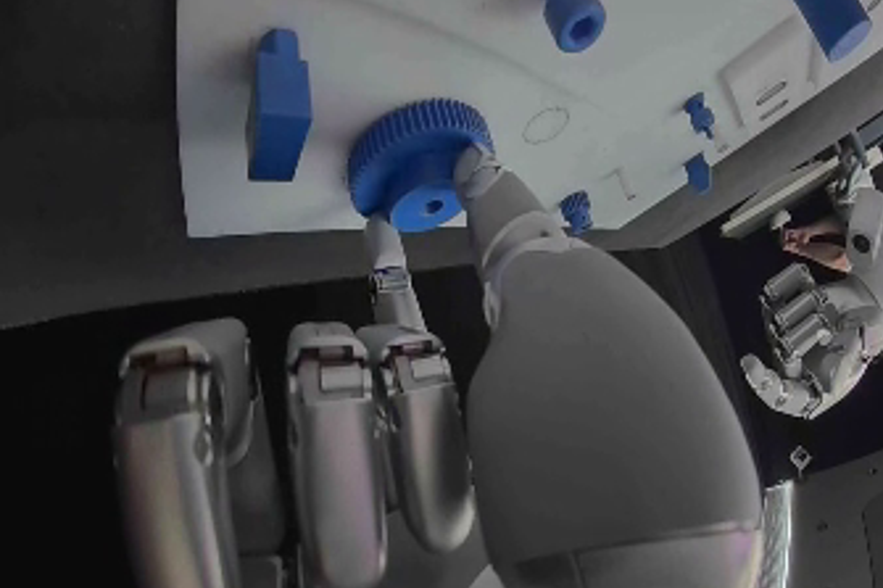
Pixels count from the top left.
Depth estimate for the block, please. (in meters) 0.07
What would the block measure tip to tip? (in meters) 0.03
